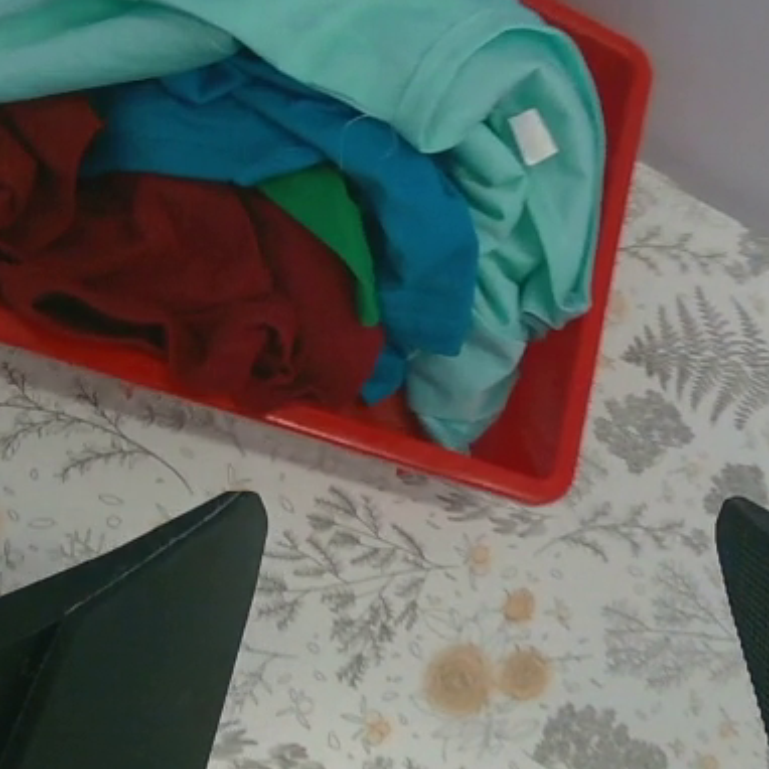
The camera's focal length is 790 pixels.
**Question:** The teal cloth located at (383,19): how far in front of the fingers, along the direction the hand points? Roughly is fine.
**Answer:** Around 10 inches.

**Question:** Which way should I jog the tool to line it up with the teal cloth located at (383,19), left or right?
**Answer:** Left.

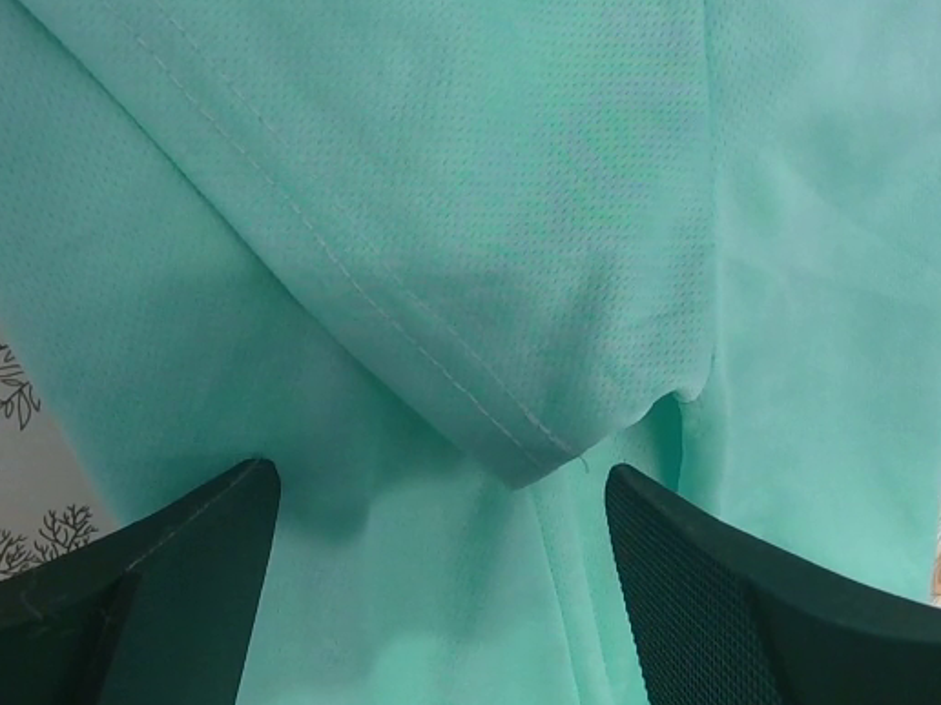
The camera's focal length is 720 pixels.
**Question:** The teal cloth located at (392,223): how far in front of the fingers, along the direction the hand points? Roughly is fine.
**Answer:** Around 1 inch.

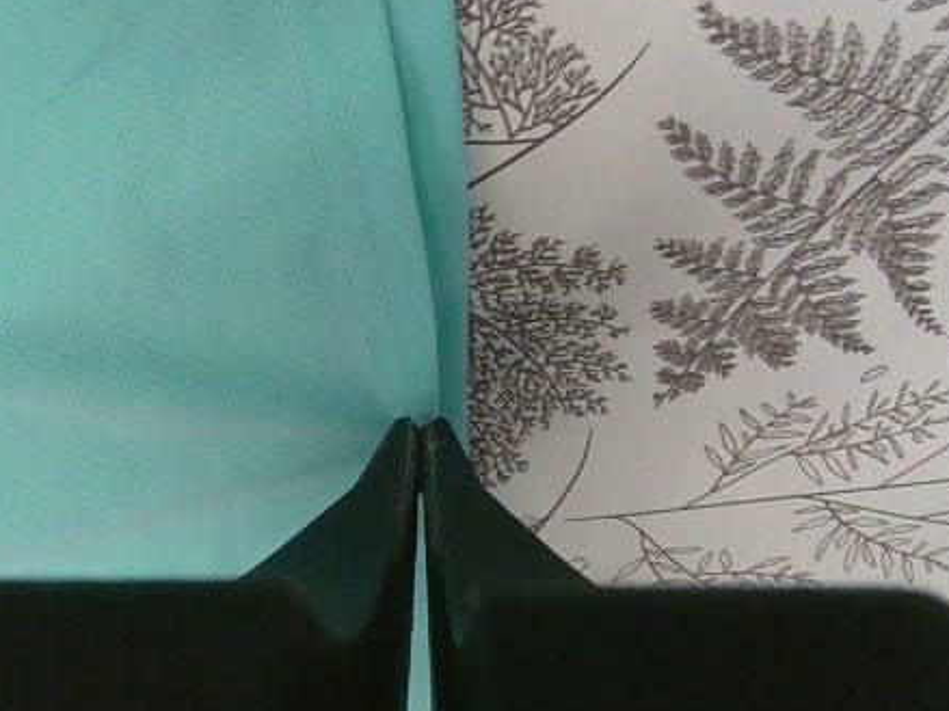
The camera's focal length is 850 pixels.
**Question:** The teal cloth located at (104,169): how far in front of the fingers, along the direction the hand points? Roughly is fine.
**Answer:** Around 1 inch.

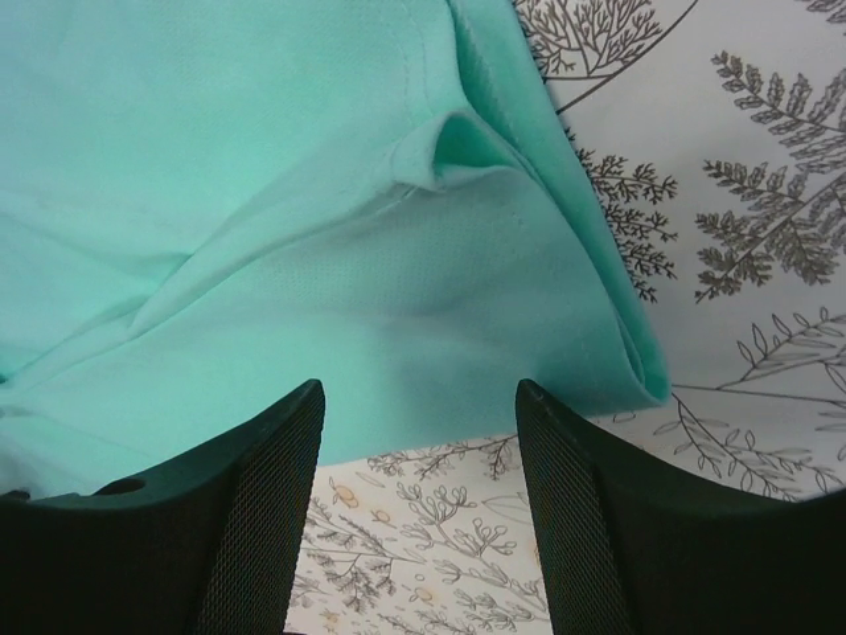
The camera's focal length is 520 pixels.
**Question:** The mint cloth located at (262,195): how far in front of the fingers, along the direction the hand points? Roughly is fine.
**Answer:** Around 2 inches.

